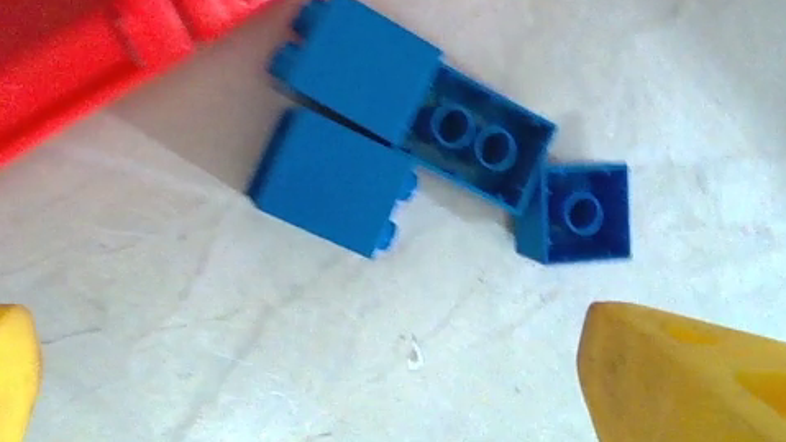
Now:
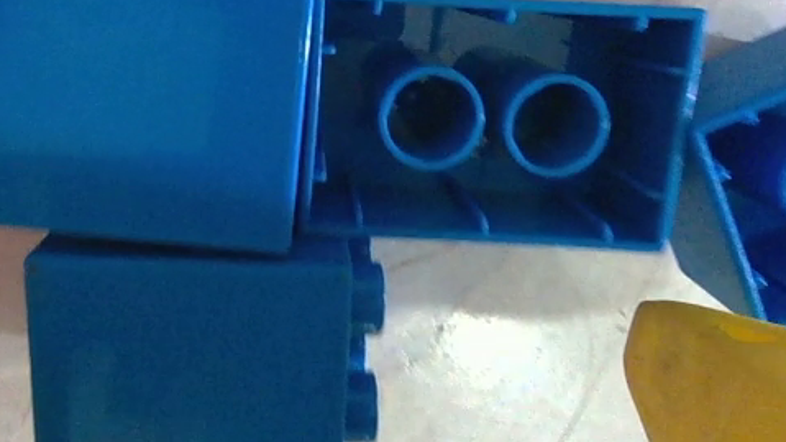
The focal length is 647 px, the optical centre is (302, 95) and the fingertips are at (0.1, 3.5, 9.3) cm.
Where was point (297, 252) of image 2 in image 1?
[394, 148]
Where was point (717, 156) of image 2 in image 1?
[547, 184]
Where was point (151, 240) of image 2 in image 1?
[350, 119]
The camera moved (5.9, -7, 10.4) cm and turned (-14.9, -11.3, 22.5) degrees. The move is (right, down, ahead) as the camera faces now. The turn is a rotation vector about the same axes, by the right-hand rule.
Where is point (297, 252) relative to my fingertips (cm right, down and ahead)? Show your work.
Same point in image 1: (394, 148)
Lens distortion: small
With the camera's turn undone = (394, 148) rotated by (14.9, 11.3, -22.5) degrees = (511, -88)
Shift in y = -88 - 252 = -340 px
Pixels from centre = -88 - 95 = -183 px
Depth = (focal length * move down - pixels from centre * move ahead) / shift = (647 * (-7) - (-183) * 10.4) / (-340) = (-4529 - (-1903.2)) / (-340) = -2625.8 / (-340) = 7.7 cm
Right of the camera = (x - centre x) * depth / focal length = (297 - 302) * 7.7 / 647 = -0.1 cm
Down from the camera = (y - centre y) * depth / focal length = (252 - 95) * 7.7 / 647 = 1.9 cm
Offset = (right, down, depth) - fingertips = (-0.1, 1.9, 7.7) - (0.1, 3.5, 9.3) = (-0.2, -1.6, -1.6) cm
Would closing now pinch that exact spot? no
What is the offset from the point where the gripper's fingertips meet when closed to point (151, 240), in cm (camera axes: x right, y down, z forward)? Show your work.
Same point in image 1: (350, 119)
Lens distortion: small
With the camera's turn undone = (350, 119) rotated by (14.9, 11.3, -22.5) degrees = (454, -98)
Shift in y = -98 - 240 = -338 px
Pixels from centre = -98 - 95 = -193 px
Depth = (focal length * move down - pixels from centre * move ahead) / shift = (647 * (-7) - (-193) * 10.4) / (-338) = (-4529 - (-2007.2)) / (-338) = -2521.8 / (-338) = 7.5 cm
Right of the camera = (x - centre x) * depth / focal length = (151 - 302) * 7.5 / 647 = -1.8 cm
Down from the camera = (y - centre y) * depth / focal length = (240 - 95) * 7.5 / 647 = 1.7 cm
Offset = (right, down, depth) - fingertips = (-1.8, 1.7, 7.5) - (0.1, 3.5, 9.3) = (-1.9, -1.8, -1.8) cm
Would closing now pinch that exact spot? no
